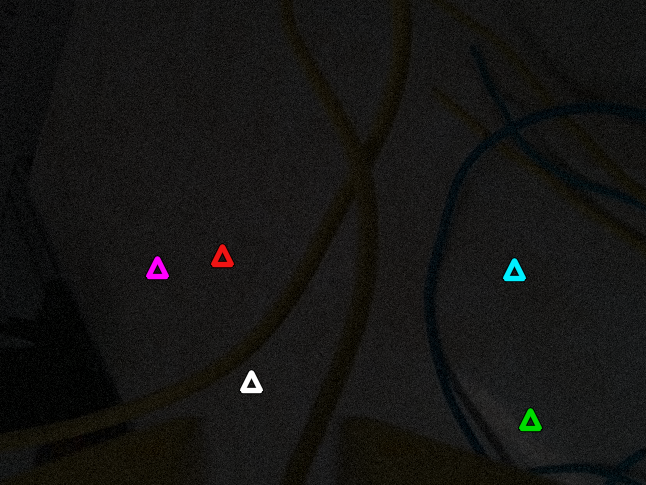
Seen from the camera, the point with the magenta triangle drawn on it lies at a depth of 37.4 cm.
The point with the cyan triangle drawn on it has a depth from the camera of 19.6 cm.
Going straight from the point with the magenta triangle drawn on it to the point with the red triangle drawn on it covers 7.5 cm.
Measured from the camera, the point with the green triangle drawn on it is 18.9 cm away.
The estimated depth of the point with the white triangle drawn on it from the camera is 29.3 cm.
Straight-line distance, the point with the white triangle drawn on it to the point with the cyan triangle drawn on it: 14.7 cm.
